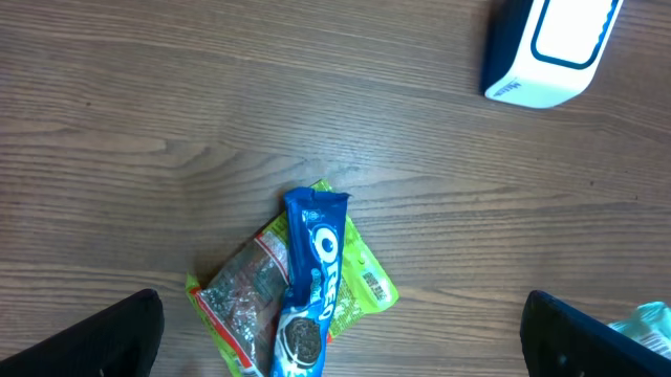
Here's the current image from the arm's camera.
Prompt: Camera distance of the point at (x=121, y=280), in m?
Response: 0.309 meters

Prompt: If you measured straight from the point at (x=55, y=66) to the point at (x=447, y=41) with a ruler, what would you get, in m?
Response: 0.384 meters

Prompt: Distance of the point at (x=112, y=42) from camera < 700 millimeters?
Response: yes

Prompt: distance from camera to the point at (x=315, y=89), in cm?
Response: 34.5 centimeters

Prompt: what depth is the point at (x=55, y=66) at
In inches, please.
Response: 11.9 inches

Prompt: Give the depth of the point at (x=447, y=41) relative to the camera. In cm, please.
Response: 37.3 centimeters

